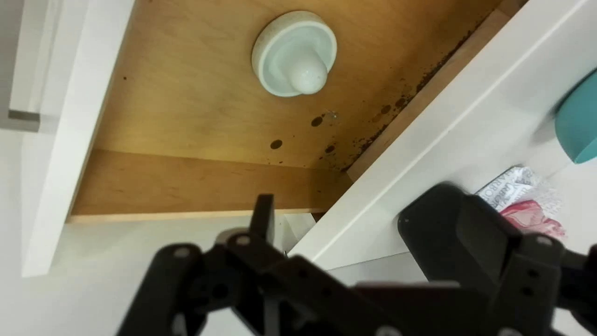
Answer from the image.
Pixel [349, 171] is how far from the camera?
It's 0.684m away.
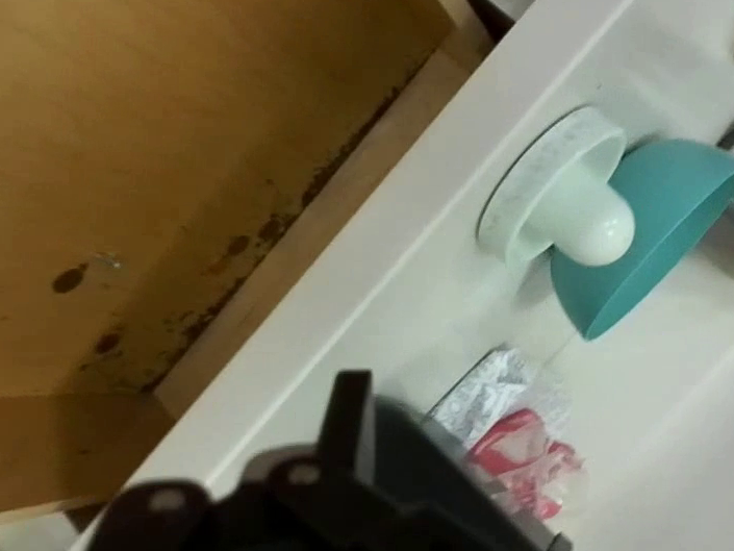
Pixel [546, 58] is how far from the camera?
It's 0.373m away.
